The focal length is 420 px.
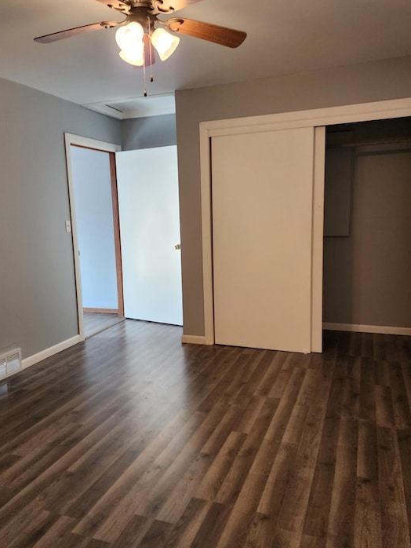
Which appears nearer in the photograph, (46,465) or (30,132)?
(46,465)

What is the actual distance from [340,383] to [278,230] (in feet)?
4.61

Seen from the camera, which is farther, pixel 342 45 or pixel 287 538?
pixel 342 45

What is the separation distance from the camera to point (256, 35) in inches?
106

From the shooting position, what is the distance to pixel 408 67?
3.27m

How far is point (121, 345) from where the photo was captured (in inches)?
168

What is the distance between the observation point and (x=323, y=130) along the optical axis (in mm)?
3608

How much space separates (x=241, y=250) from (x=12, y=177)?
6.92 feet

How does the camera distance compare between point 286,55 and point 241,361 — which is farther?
point 241,361

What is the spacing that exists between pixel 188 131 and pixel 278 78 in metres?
0.93

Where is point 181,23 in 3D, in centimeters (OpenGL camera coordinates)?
(-11, 116, -192)

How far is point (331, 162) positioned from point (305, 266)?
1282 mm

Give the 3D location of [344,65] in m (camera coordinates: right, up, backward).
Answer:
(1.13, 1.69, -3.40)

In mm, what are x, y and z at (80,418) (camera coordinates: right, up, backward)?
(-840, -965, -2818)

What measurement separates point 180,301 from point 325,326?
1.63m

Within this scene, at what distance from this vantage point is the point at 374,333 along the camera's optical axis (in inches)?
175

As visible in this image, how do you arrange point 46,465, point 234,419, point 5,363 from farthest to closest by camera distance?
point 5,363
point 234,419
point 46,465

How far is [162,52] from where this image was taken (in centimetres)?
203

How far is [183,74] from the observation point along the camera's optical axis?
135 inches

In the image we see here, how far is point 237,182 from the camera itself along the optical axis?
3.89 m

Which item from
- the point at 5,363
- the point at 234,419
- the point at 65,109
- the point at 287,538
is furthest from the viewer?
the point at 65,109

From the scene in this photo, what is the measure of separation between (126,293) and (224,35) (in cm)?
360

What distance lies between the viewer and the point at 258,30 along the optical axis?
103 inches
